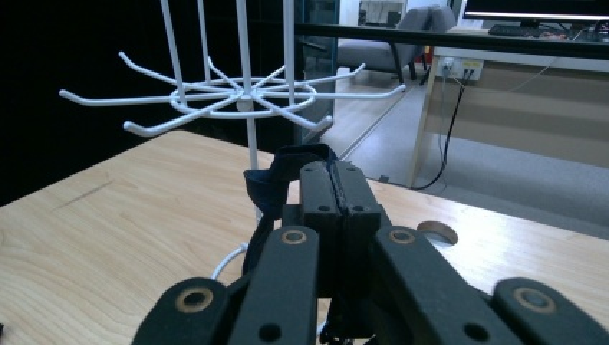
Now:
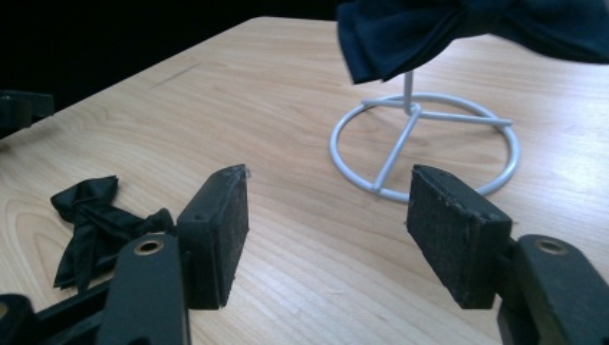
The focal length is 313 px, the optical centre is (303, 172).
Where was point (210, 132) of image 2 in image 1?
[107, 268]
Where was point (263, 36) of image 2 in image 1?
[177, 155]
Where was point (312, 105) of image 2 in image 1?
[202, 242]
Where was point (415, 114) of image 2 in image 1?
hidden
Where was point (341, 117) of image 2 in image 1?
[223, 257]
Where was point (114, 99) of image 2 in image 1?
[14, 219]
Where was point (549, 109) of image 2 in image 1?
hidden
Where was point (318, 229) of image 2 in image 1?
out of view
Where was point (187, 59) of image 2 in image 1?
[100, 175]
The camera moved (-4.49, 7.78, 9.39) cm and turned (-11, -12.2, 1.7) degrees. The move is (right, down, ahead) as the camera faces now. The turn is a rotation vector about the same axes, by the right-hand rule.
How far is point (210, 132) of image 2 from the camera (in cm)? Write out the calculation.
Match in image 1: (107, 268)
Lens distortion: small
With the camera's turn undone = (107, 268) rotated by (11, 12.2, -1.7) degrees = (197, 203)
Parallax in y = 203 - 132 = 71 px
Pixels from centre = 203 - 172 = 31 px
Depth = (focal length × move down - pixels from centre × move ahead) / parallax = (313 × 7.78 - 31 × 9.39) / 71 = (2435.14 - 291.09) / 71 = 2144.05 / 71 = 30.2 cm
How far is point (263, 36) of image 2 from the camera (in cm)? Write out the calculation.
Match in image 1: (177, 155)
Lens distortion: small
With the camera's turn undone = (177, 155) rotated by (11, 12.2, -1.7) degrees = (246, 99)
Parallax in y = 99 - 36 = 63 px
Pixels from centre = 99 - 172 = -73 px
Depth = (focal length × move down - pixels from centre × move ahead) / parallax = (313 × 7.78 - (-73) × 9.39) / 63 = (2435.14 - (-685.47)) / 63 = 3120.61 / 63 = 49.5 cm
